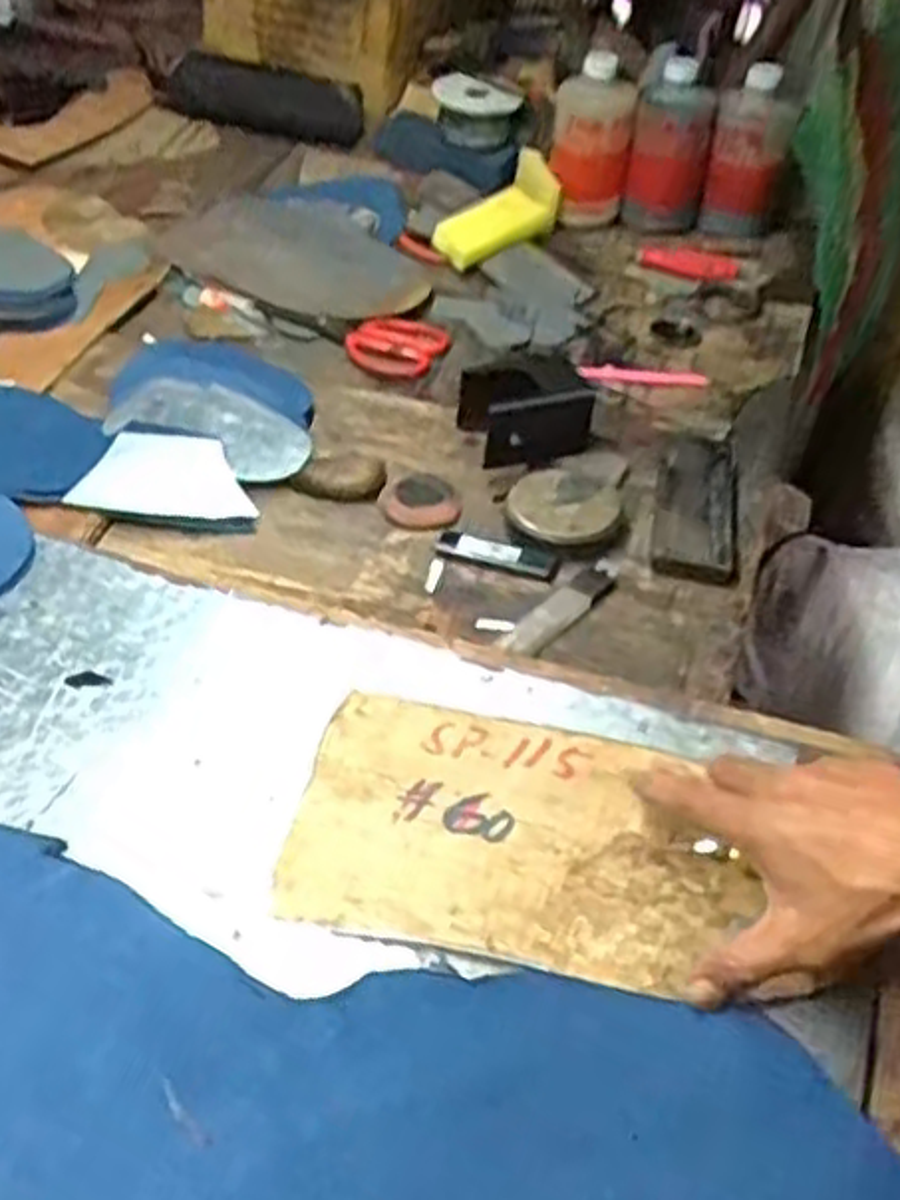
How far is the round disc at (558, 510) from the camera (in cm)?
80.9
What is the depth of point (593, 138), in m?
1.101
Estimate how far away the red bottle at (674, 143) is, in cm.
113.5
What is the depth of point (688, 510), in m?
0.818
